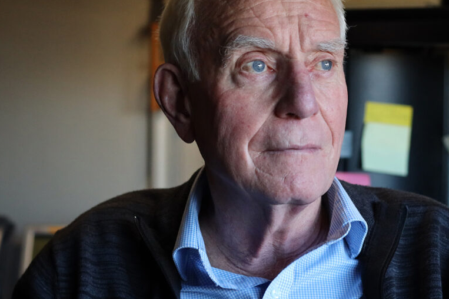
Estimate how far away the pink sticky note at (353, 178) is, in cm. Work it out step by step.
Opposite edges: (335, 174), (370, 180)
Physical span ~ 7.6 cm
Span in the image = sqrt((370 - 335)**2 + (180 - 174)**2) = 36 px
Focal length ~ 810 px
Depth = focal length * physical span / span in the image = 810 * 7.6 / 36 = 171.0 cm
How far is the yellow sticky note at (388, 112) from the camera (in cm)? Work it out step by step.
Opposite edges: (364, 111), (412, 116)
Physical span ~ 10.5 cm
Span in the image = sqrt((412 - 364)**2 + (116 - 111)**2) = 48 px
Depth = focal length * physical span / span in the image = 810 * 10.5 / 48 = 177.2 cm
